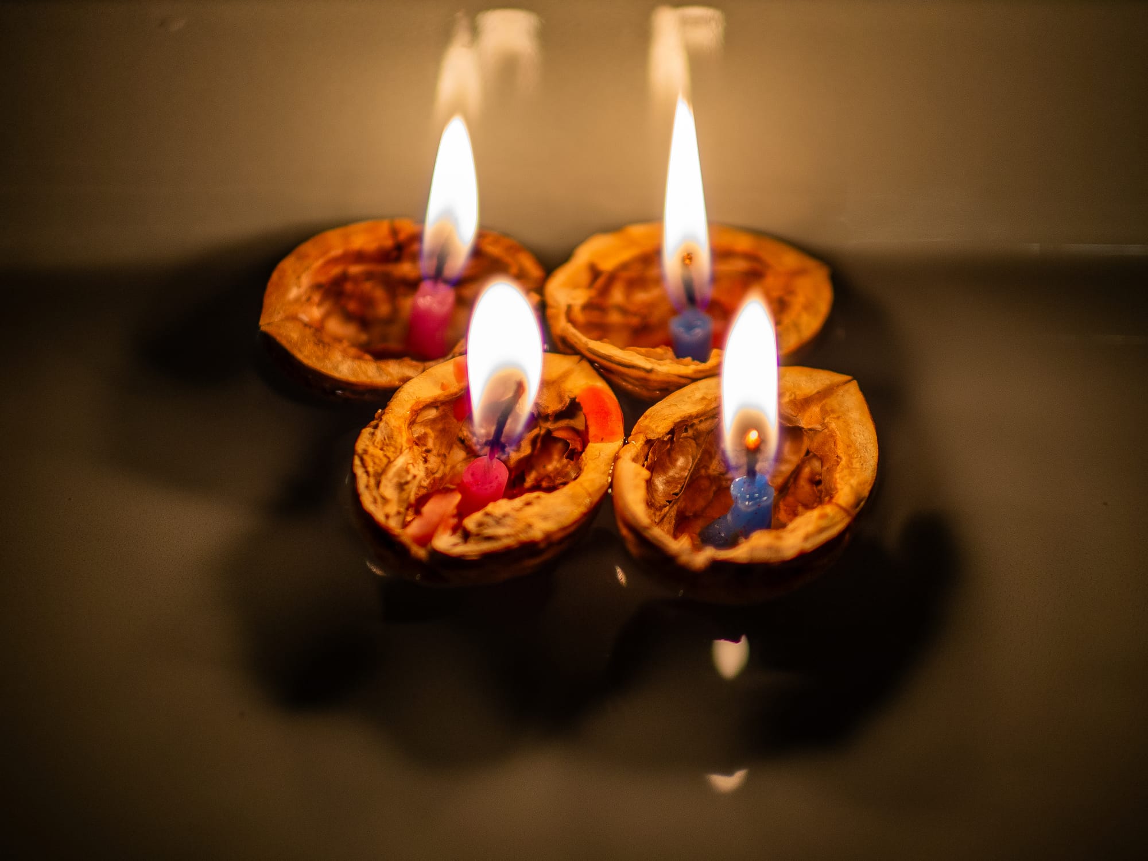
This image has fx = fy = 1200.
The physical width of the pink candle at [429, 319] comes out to 0.5 centimeters.
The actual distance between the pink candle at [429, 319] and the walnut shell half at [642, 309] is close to 3.2 centimeters.
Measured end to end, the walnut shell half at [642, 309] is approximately 4.1 centimeters.
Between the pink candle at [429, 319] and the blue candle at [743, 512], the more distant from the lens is the pink candle.
